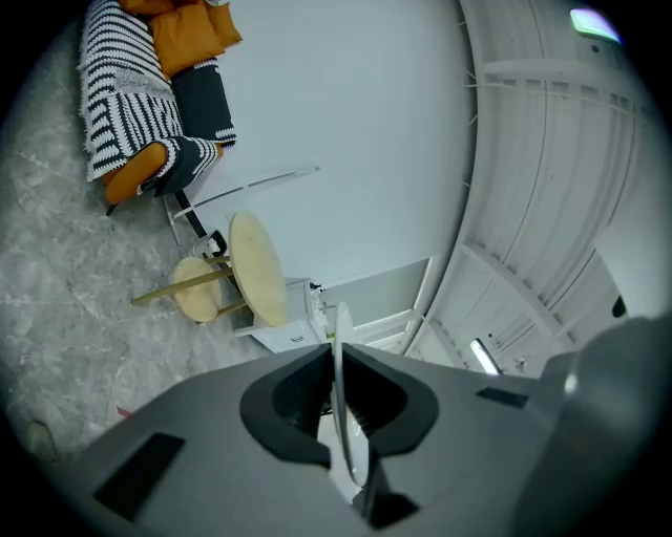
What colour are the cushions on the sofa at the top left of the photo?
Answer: Orange and black
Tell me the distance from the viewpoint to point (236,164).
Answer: about 84.0 centimeters
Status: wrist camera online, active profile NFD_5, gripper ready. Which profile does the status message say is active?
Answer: NFD_5
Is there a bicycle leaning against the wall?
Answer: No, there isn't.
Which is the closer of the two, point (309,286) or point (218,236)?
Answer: point (218,236)
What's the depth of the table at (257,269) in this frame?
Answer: about 60.7 centimeters
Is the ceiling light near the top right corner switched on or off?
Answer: The ceiling light is switched on.
